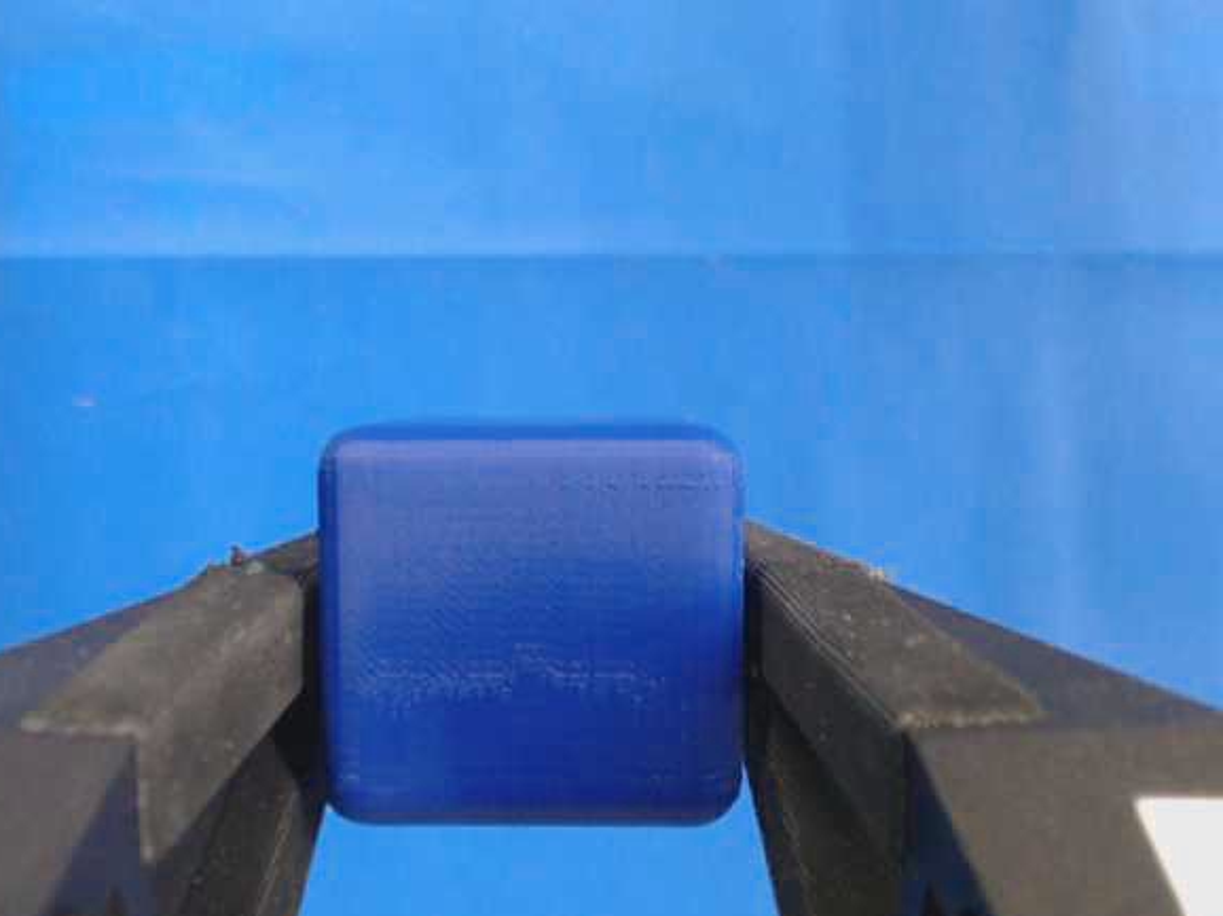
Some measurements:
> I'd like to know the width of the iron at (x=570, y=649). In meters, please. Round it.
not in this picture
